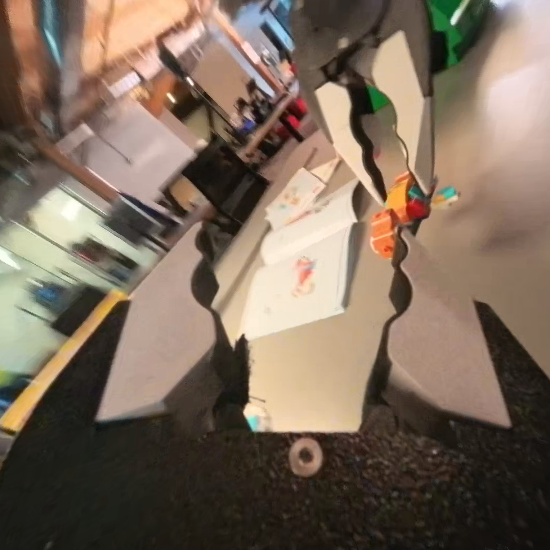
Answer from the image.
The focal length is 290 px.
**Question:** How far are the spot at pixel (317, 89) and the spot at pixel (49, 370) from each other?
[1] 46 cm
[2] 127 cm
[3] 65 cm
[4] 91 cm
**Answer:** 1

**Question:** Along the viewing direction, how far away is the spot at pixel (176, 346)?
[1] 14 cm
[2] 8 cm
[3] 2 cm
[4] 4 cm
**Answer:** 2

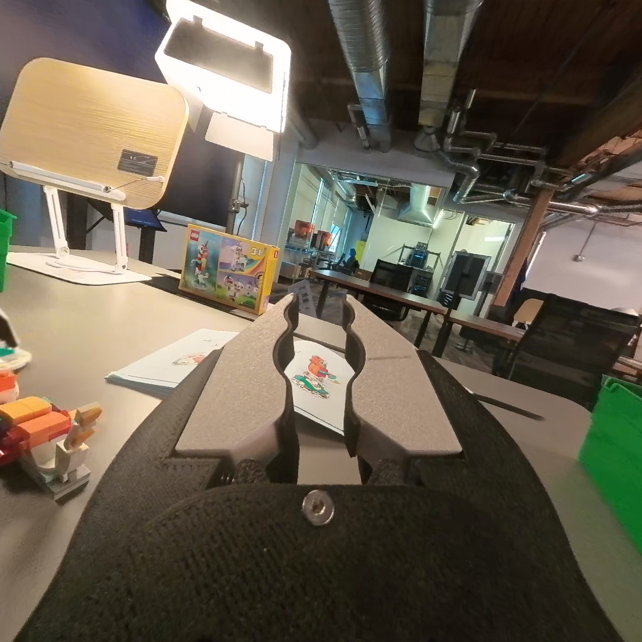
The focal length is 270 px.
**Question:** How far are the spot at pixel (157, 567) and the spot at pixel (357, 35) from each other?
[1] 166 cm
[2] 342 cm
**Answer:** 2

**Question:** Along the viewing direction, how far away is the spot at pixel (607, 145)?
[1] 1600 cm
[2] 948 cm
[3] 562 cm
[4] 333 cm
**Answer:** 4

